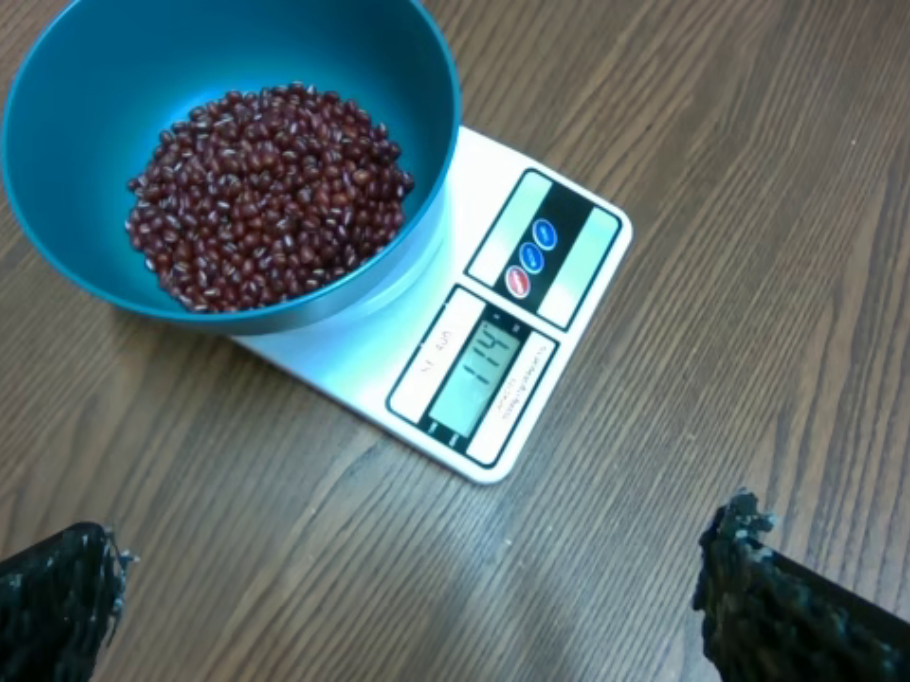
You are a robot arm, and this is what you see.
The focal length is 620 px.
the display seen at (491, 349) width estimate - 21 mm
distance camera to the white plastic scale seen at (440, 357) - 277 mm
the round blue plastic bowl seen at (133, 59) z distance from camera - 265 mm
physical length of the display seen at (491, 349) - 50 mm
